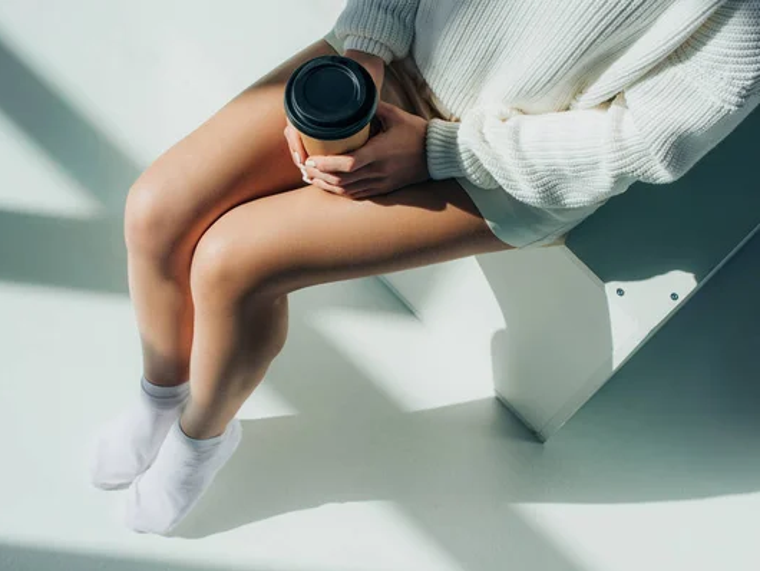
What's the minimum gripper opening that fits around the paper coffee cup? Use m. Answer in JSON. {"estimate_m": 0.09}
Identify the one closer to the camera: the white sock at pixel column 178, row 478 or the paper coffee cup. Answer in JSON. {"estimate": "paper coffee cup"}
